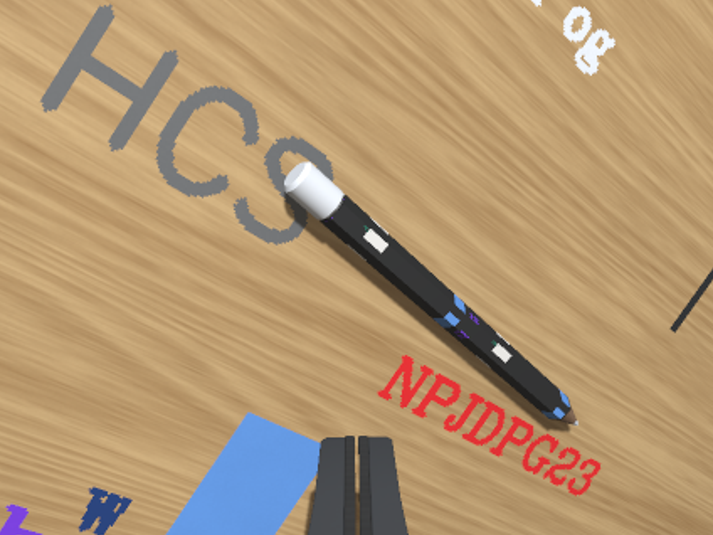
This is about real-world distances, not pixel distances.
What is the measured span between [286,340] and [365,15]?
7.8 cm

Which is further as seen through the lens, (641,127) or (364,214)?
(641,127)

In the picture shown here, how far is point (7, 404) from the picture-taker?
145mm

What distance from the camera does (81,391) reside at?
15.0 centimetres

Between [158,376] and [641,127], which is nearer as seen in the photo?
[158,376]

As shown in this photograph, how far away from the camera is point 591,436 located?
21.3 cm

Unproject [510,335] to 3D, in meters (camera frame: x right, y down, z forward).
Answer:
(0.044, 0.019, 0.188)

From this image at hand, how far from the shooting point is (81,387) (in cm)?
14.9

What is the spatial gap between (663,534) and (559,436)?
0.07 m

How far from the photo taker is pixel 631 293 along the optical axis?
199 millimetres

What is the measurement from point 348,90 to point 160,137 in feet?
0.14

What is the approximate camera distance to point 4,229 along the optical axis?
13.3cm

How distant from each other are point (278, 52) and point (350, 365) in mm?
79

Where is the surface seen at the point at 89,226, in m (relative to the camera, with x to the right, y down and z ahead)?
(-0.056, -0.009, 0.139)

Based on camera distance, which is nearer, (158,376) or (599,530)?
(158,376)

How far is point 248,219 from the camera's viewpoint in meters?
0.15

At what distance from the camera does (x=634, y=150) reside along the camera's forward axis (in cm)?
18.2
